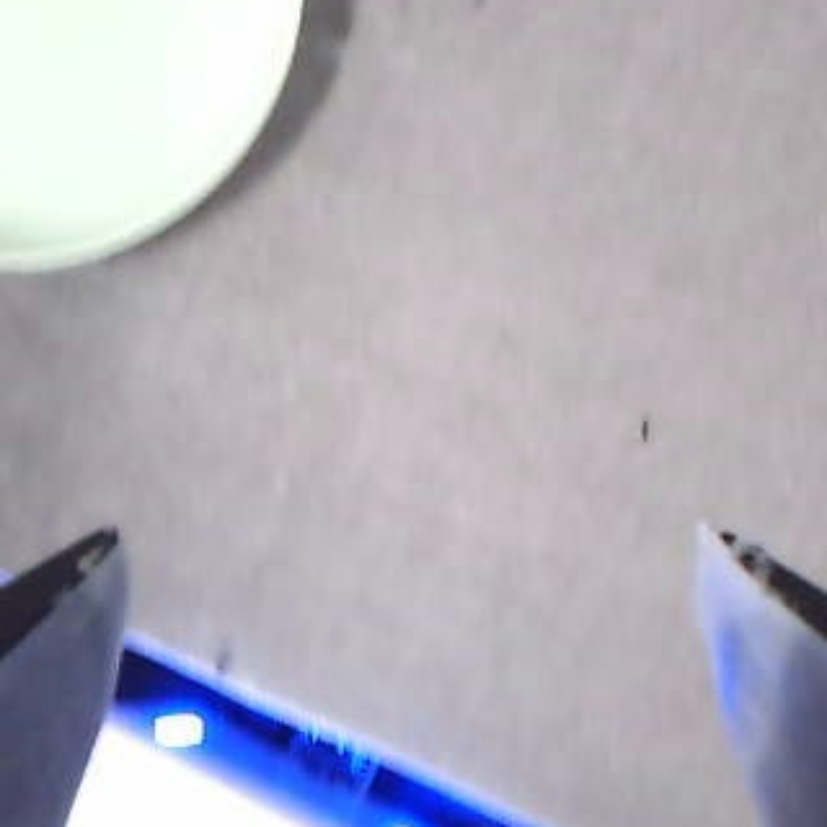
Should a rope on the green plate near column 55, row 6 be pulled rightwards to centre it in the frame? yes
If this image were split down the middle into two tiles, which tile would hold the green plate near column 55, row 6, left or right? left
